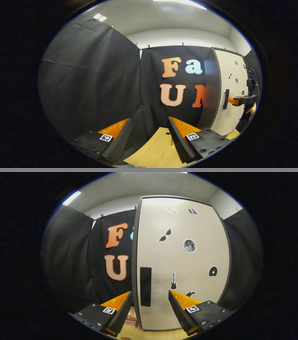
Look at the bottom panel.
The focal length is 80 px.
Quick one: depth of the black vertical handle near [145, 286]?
20.5 cm

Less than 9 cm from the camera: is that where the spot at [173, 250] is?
no

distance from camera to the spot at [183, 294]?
21.1 cm

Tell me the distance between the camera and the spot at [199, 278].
20.4 cm

